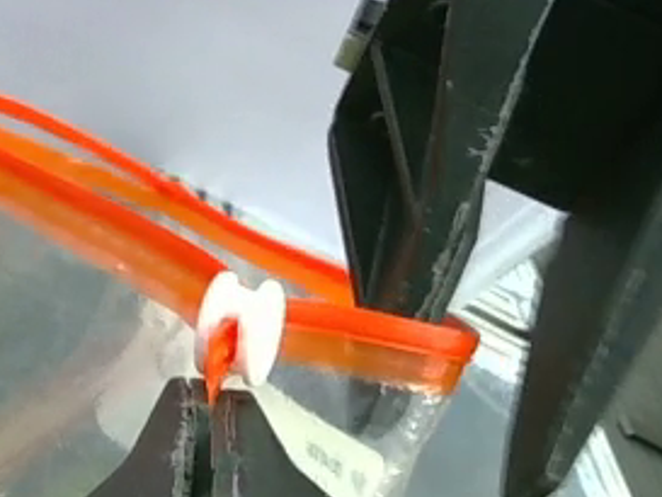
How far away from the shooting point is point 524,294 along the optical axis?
1.238 metres

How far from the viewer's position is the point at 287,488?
10.0 centimetres

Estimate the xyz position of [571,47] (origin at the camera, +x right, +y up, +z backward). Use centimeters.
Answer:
(4.5, 3.8, -18.6)

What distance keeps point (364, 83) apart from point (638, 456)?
10.755ft

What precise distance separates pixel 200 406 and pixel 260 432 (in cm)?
1.7

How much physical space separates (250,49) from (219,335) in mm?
685

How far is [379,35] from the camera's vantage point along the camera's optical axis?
7.75 inches

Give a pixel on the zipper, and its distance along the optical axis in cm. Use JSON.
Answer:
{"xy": [340, 333], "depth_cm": 15.1}

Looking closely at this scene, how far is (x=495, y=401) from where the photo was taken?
39.49 inches

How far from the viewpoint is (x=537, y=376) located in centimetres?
17.5

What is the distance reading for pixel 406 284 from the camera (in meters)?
0.159

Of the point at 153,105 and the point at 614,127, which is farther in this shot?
the point at 153,105

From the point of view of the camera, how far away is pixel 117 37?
77.2 cm

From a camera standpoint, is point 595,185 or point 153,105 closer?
point 595,185

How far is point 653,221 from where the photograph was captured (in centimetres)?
16.1

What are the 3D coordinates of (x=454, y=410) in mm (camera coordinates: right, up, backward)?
(117, -157, -932)

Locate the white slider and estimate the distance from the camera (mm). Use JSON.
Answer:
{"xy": [236, 323], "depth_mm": 141}

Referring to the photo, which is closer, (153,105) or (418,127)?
(418,127)

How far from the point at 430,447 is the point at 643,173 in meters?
0.715
